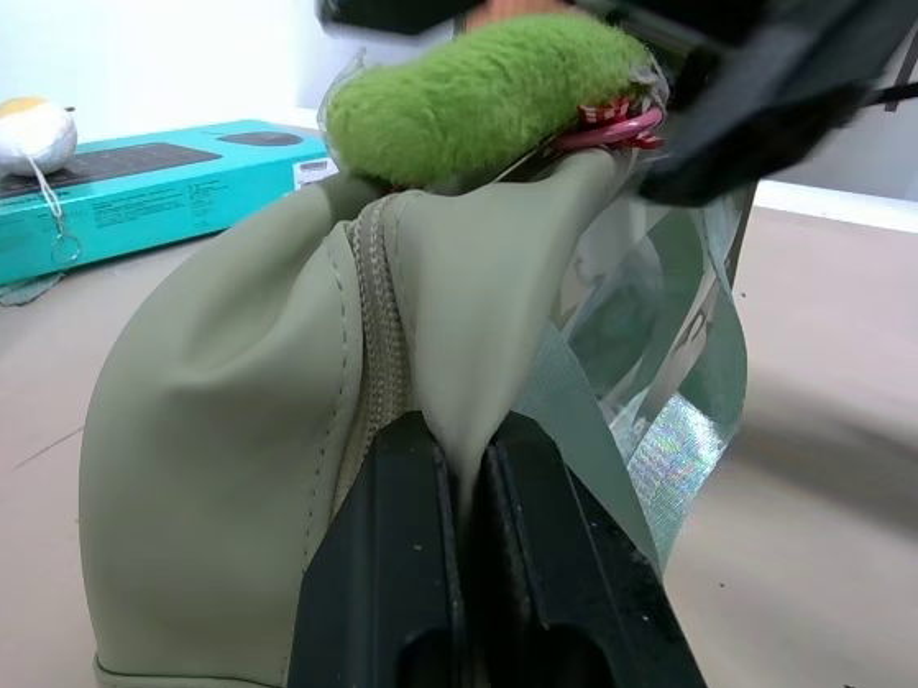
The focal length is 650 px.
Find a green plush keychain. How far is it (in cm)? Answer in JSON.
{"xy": [467, 107], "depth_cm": 11.1}
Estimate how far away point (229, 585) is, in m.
0.11
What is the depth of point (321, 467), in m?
0.10
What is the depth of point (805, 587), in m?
0.22
